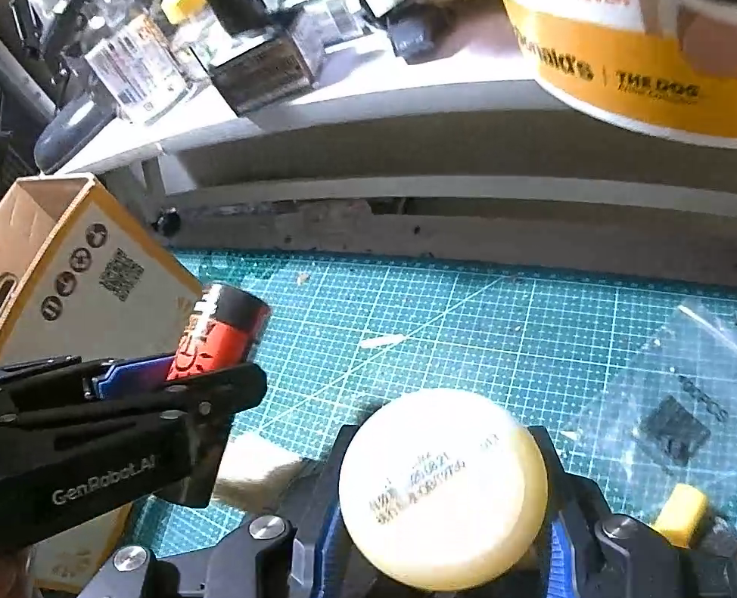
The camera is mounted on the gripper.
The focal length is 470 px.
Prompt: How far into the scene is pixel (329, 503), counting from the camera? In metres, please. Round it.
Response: about 0.09 metres

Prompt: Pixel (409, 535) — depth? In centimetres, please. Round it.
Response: about 8 centimetres

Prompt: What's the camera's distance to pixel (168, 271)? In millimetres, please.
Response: about 300 millimetres

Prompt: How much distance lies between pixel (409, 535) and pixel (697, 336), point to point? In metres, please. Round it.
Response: about 0.20 metres

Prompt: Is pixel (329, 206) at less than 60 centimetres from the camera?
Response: yep

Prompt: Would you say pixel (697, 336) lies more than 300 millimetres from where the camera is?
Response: nope

